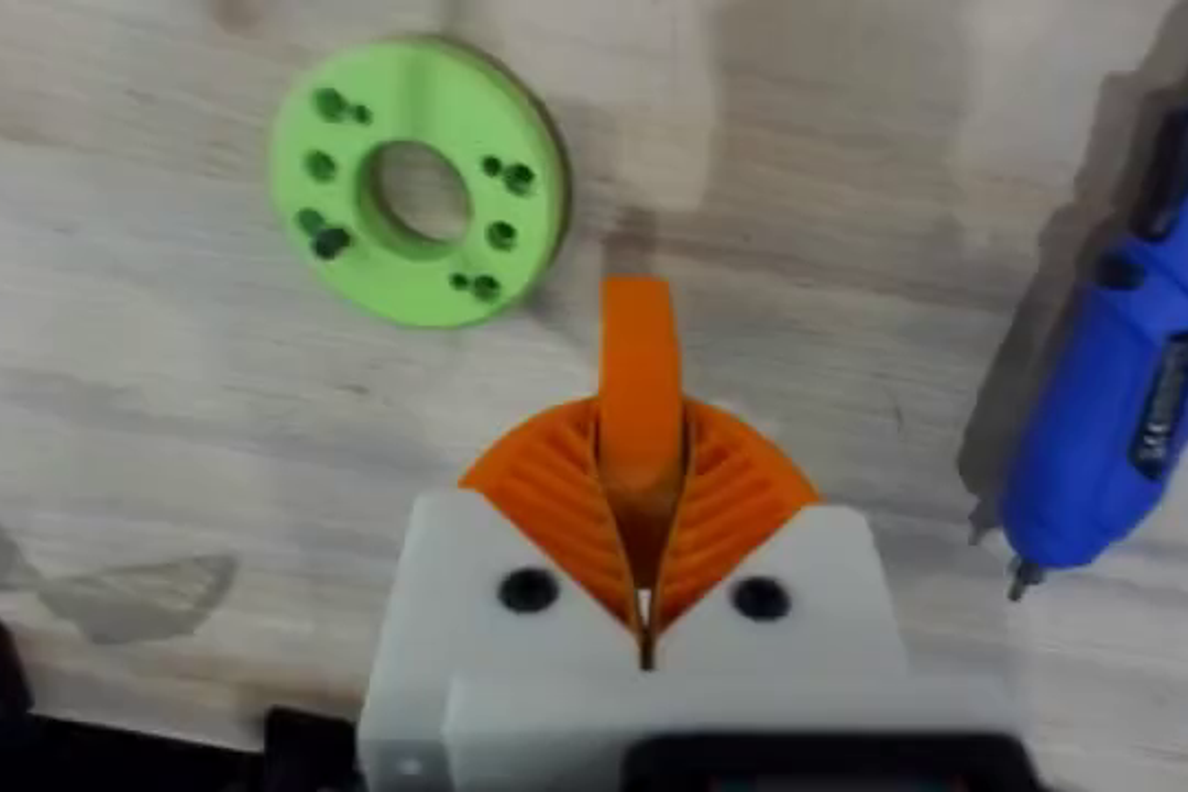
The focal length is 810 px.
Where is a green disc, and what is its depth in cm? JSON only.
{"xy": [408, 89], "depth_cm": 22.9}
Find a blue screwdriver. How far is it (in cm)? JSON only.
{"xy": [1184, 295], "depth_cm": 22.2}
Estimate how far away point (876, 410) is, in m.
0.294
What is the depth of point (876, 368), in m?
0.285
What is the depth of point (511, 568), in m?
0.146
